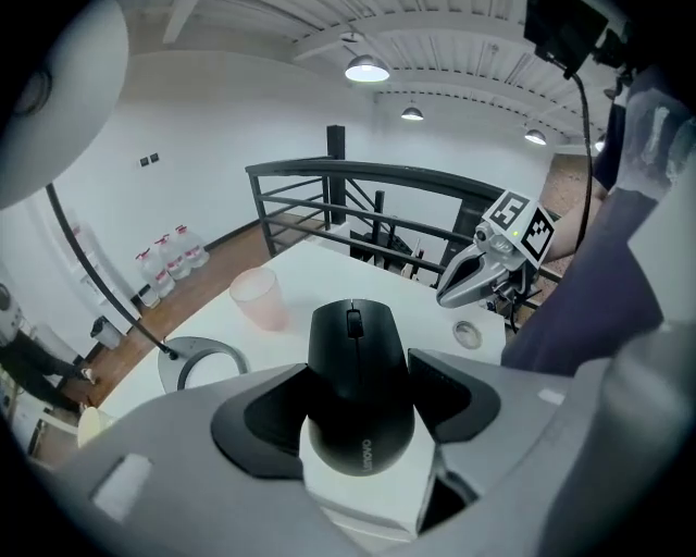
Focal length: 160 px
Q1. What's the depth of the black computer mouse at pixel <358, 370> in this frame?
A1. approximately 8.7 cm

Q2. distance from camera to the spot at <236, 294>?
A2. approximately 22.7 cm

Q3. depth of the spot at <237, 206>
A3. approximately 204.1 cm

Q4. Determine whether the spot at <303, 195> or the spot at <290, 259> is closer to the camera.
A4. the spot at <290, 259>

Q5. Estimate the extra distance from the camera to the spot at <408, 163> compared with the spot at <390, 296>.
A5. approximately 383.8 cm

